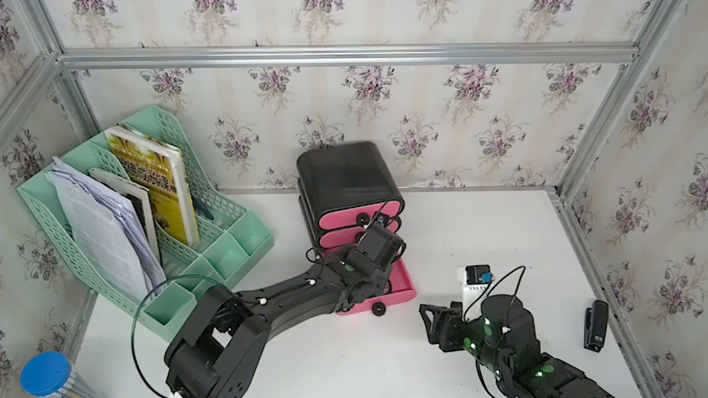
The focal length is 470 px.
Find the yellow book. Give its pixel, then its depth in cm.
(154, 164), 94.1 cm
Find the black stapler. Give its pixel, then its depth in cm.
(595, 325), 94.7 cm
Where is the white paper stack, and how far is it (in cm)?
(132, 265), 88.2 cm
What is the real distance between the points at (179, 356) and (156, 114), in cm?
66.6
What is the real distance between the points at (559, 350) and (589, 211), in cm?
40.8
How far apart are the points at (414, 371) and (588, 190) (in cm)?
68.7
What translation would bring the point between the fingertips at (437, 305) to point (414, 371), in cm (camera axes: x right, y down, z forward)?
-3.0, 13.9, 6.5
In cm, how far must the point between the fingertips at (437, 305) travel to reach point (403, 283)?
17.7
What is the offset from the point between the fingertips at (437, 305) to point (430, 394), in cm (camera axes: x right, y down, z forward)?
-0.6, 17.4, 3.4
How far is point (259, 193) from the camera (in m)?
1.260
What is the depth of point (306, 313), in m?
0.621
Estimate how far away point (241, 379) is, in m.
0.529
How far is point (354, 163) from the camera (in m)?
1.059
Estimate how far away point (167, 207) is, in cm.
101.5
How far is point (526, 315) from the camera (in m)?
0.629
